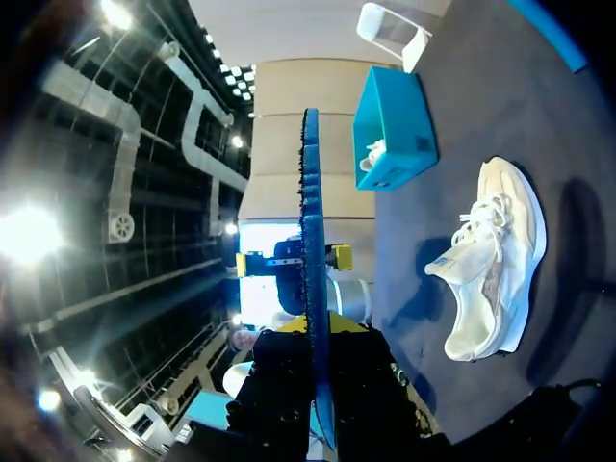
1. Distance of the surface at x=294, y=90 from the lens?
approximately 2.09 m
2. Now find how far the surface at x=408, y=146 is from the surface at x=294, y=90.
approximately 2.42 m
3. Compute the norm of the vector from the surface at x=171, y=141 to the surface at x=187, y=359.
approximately 5.58 m
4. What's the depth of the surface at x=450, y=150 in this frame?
approximately 0.35 m
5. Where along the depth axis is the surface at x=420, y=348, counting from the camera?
approximately 0.47 m
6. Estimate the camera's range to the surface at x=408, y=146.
approximately 0.40 m
